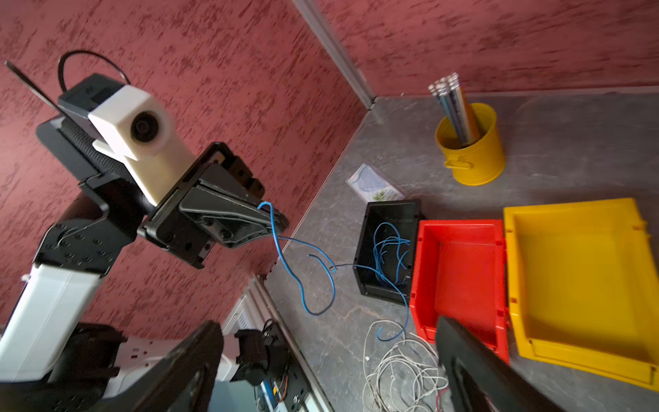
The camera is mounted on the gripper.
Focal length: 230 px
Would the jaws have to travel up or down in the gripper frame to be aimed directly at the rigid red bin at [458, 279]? down
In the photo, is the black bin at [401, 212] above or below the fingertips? above
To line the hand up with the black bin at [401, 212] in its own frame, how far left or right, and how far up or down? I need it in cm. 16.0 to the right, 15.2 down
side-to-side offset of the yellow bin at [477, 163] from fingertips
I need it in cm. 26.7 to the right
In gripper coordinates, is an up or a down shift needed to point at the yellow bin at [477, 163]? down
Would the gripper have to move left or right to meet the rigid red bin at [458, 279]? right
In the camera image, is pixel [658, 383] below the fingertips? yes
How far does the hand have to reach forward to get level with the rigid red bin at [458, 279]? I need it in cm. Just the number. 24.6
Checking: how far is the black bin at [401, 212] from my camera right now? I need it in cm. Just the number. 49.4
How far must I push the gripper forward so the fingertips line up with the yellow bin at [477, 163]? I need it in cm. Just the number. 33.5
